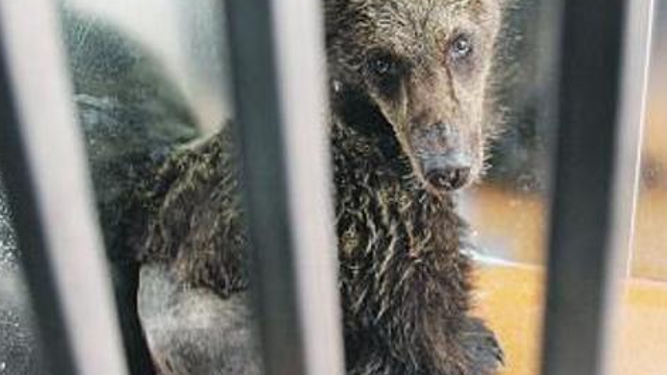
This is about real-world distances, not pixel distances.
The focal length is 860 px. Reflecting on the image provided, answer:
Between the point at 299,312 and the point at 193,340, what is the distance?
85cm

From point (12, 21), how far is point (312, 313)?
111mm

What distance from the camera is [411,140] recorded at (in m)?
0.98

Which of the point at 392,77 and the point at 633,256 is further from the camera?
the point at 633,256

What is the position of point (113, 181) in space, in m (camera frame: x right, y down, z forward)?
(-0.26, -0.01, 1.09)

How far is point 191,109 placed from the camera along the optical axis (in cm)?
117

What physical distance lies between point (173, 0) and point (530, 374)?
711 mm

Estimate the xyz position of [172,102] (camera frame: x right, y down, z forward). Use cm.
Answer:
(-21, -11, 115)

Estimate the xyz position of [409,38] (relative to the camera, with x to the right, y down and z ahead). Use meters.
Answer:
(0.09, -0.18, 1.02)

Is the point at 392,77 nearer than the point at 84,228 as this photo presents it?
No

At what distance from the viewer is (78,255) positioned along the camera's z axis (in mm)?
268

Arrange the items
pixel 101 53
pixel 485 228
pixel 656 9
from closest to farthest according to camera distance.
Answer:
pixel 101 53, pixel 656 9, pixel 485 228

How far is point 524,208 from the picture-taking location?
1.45 m

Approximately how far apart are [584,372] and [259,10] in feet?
0.41

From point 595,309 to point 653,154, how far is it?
1.16 metres

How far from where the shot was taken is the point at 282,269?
243 mm

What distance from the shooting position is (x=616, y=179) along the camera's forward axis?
0.20 meters

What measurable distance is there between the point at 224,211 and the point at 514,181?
0.60 meters

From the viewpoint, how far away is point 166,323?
3.55ft

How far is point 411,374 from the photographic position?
1.02 m

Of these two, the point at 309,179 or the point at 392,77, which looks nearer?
the point at 309,179

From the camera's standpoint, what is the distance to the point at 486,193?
1479 millimetres

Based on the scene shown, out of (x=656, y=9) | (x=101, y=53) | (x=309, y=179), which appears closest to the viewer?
(x=309, y=179)
